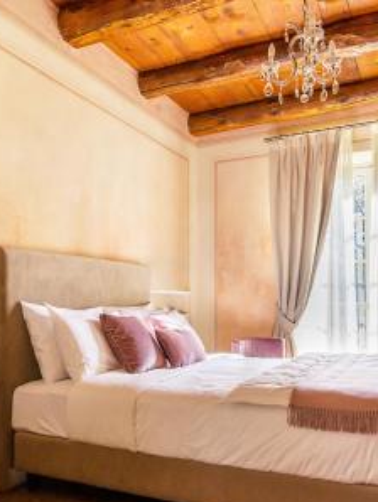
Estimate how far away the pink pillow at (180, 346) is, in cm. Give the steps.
Edge pixels: (155, 326), (204, 358)
Real size ≈ 37.8 cm
Size in the image = sqrt((204 - 155)^2 + (358 - 326)^2) = 59 px
Focal length ≈ 500 px
Depth = focal length * real size / size in the image = 500 * 37.8 / 59 = 320.3 cm
